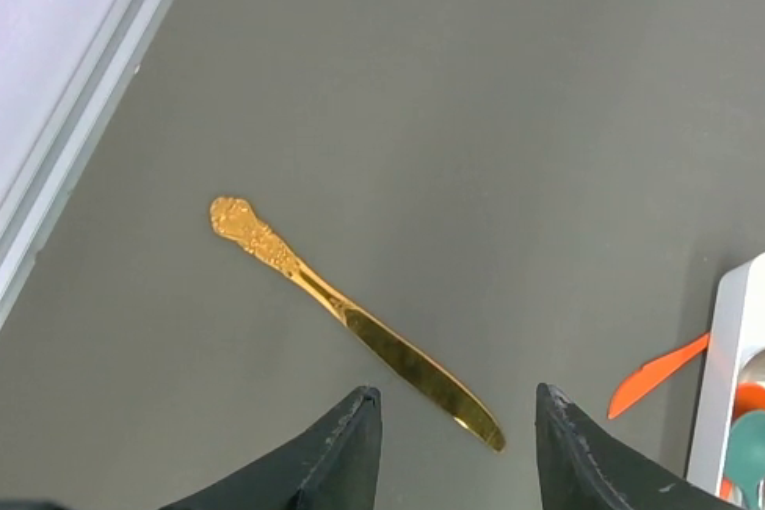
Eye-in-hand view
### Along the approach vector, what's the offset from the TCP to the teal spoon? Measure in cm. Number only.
8.8

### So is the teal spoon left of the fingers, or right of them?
right

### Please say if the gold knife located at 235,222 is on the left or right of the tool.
left

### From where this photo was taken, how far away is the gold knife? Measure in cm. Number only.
37.3

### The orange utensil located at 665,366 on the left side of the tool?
No.

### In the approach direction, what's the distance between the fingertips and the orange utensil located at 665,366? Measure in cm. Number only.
14.1

